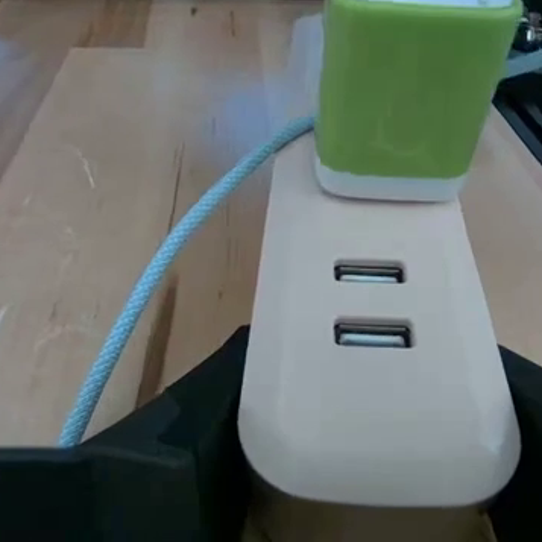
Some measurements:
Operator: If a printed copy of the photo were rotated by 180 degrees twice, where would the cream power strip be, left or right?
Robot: Right
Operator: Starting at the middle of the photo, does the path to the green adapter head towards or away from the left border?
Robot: Away from
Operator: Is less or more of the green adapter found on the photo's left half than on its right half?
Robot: Less
